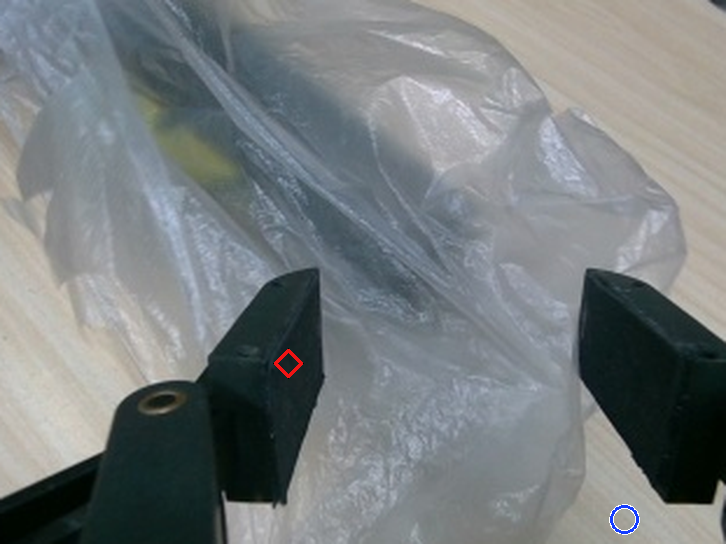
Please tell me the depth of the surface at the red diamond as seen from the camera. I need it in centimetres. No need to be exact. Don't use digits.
Eight centimetres

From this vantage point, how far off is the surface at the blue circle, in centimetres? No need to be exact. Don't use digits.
Seventeen centimetres

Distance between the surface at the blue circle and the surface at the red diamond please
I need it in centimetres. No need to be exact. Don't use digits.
Sixteen centimetres

